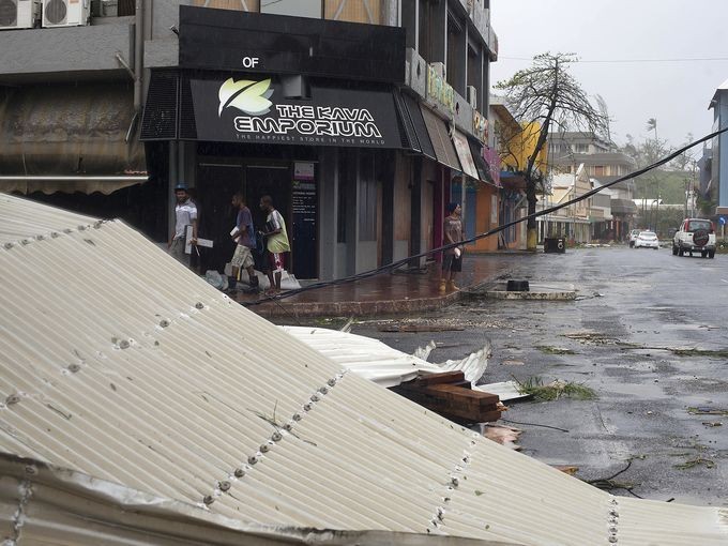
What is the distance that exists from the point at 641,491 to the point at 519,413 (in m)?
2.13

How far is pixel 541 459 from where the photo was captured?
223 inches

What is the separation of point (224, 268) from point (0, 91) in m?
5.81

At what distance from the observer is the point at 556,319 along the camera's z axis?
1437 cm

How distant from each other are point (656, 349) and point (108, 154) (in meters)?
11.2

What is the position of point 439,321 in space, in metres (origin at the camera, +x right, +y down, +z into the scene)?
(1.07, 0.69, 13.84)

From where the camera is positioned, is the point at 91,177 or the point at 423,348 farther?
the point at 91,177

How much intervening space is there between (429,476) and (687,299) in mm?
16520

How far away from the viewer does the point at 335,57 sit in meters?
18.3

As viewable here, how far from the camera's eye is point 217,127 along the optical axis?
55.6 ft

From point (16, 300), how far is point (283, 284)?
1443cm

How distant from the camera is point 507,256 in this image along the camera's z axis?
42.2 metres

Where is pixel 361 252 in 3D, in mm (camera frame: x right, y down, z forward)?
(-58, -451, 21109)

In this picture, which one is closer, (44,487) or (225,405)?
(44,487)

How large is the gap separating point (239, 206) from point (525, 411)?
9.89m

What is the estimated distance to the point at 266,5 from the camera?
18.2m

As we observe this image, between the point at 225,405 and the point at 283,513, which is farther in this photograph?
the point at 225,405

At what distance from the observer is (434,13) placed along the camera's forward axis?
26.5m

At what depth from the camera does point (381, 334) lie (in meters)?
12.2

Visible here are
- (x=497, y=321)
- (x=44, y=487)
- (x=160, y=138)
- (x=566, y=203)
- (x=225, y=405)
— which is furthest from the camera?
(x=160, y=138)

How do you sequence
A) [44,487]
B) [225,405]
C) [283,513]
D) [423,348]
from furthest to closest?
[423,348]
[225,405]
[283,513]
[44,487]

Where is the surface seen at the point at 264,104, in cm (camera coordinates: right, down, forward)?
(-178, -303, 1756)

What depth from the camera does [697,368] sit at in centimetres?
940
